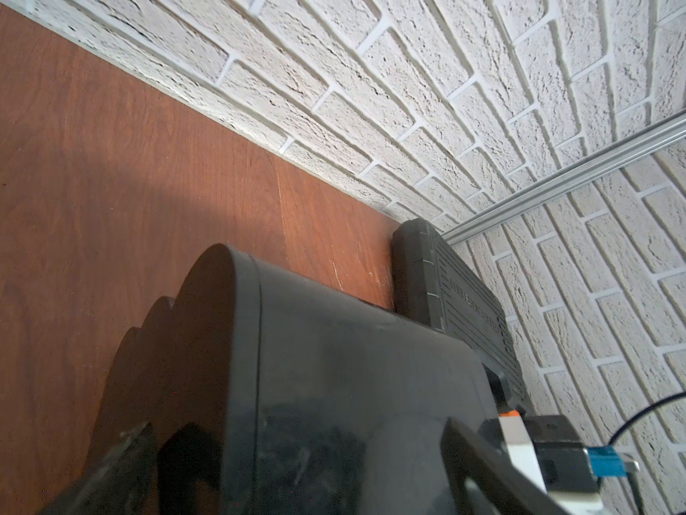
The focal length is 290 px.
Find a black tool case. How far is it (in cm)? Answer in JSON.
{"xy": [443, 297], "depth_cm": 48.0}
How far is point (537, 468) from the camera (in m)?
0.181
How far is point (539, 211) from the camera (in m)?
0.697
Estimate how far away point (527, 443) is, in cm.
18.6
